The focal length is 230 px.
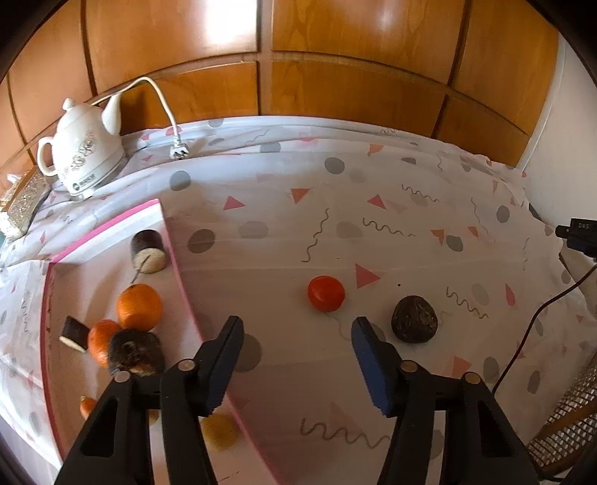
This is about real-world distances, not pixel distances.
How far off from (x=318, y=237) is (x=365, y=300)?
8.1 centimetres

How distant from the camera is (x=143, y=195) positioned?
0.251m

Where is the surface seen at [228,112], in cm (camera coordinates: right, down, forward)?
(-13.1, -28.2, 36.0)

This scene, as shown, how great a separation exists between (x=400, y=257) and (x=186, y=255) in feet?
0.718

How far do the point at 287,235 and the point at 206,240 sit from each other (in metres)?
0.082

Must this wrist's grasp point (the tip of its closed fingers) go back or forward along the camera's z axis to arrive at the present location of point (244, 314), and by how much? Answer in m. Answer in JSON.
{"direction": "forward", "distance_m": 0.047}

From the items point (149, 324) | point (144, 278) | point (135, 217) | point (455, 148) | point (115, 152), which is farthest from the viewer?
point (455, 148)

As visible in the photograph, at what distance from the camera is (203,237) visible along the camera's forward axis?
0.220m

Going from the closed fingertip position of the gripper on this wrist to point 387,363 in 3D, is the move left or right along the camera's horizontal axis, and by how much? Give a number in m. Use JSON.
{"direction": "right", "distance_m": 0.035}

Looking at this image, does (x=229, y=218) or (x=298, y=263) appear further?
(x=229, y=218)

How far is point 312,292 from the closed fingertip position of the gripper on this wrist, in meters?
0.051

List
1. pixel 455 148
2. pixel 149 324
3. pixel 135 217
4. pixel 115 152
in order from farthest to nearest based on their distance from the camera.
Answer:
pixel 455 148, pixel 115 152, pixel 135 217, pixel 149 324

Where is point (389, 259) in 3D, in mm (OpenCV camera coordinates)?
(97, -1, 225)

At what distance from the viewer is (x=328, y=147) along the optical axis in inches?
12.07

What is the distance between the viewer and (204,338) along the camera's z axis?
0.529ft

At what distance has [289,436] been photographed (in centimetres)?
12.4

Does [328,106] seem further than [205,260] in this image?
Yes

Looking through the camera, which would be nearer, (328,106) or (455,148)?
(328,106)

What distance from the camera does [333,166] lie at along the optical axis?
30.9cm

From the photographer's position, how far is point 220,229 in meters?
0.229

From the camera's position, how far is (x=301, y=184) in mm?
287

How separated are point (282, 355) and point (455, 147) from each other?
0.562 metres

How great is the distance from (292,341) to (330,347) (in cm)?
3.0

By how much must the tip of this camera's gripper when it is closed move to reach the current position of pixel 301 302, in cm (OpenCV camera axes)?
(0.5, 0.0, 5.9)

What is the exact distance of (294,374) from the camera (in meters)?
0.153

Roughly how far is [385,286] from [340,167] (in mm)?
192

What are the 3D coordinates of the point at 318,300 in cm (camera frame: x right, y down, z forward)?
(1.7, 3.1, 17.6)
